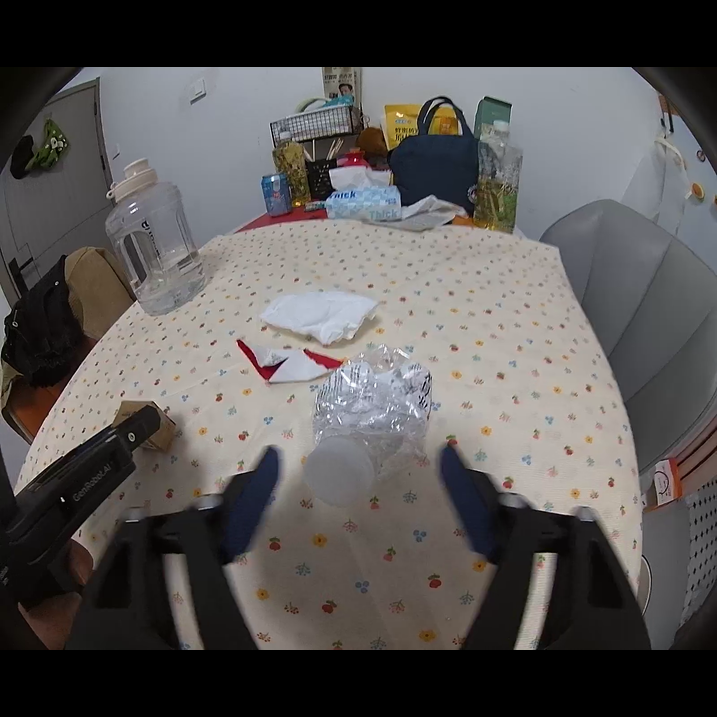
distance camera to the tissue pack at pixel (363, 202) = 427 millimeters
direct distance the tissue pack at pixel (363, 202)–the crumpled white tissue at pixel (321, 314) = 331 millimeters
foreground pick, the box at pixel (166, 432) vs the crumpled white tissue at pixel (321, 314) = the box
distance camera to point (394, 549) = 124 millimeters
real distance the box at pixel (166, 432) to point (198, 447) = 30 millimeters
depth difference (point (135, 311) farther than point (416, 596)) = 234 millimeters
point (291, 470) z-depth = 159 millimeters
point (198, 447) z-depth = 172 millimeters
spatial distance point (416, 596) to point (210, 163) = 1319 millimeters
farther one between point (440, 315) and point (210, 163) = point (210, 163)
